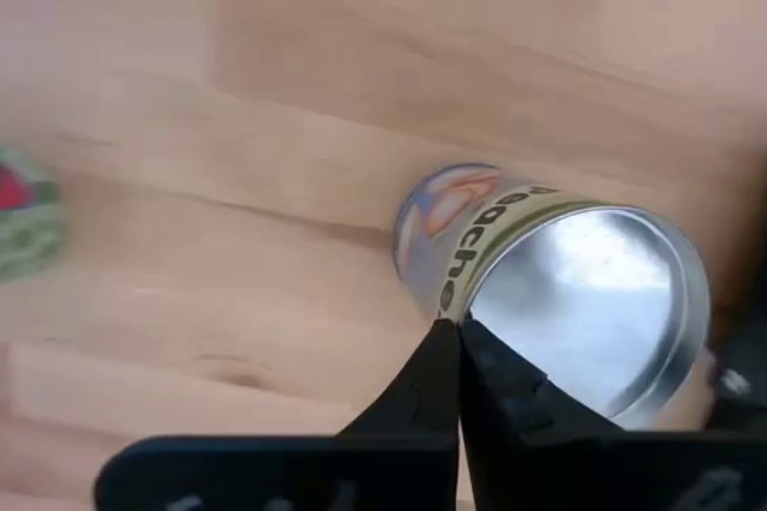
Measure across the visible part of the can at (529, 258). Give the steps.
True span ~ 12.2 cm
Edge pixels: (412, 193), (700, 354)
Apparent span = sqrt((700 - 412)**2 + (354 - 193)**2) = 330 px
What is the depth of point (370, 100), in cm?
20.1
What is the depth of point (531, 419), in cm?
6.2
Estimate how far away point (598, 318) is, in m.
0.136
